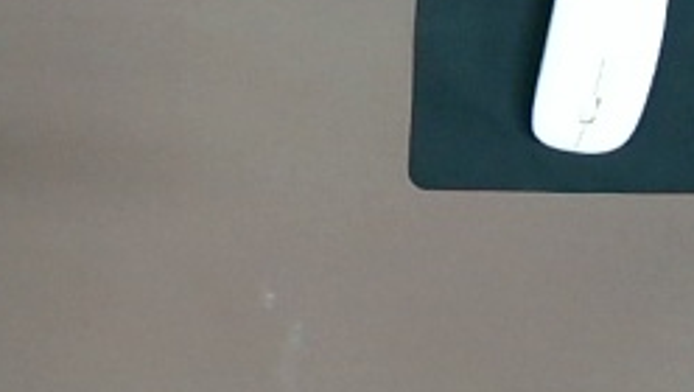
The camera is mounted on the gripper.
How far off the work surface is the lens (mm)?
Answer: 561 millimeters
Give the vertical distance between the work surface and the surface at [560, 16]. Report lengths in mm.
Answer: 19 millimeters
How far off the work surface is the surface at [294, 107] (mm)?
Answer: 0 millimeters
